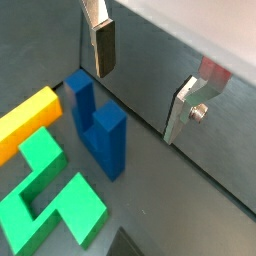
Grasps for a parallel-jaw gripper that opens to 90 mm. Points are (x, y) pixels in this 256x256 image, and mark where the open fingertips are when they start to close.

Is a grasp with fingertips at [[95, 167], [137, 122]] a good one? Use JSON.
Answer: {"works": false, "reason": "off_balance"}

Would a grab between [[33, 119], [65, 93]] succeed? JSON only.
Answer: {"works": false, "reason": "slips"}

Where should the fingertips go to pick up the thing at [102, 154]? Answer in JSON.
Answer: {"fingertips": [[81, 147], [122, 108]]}

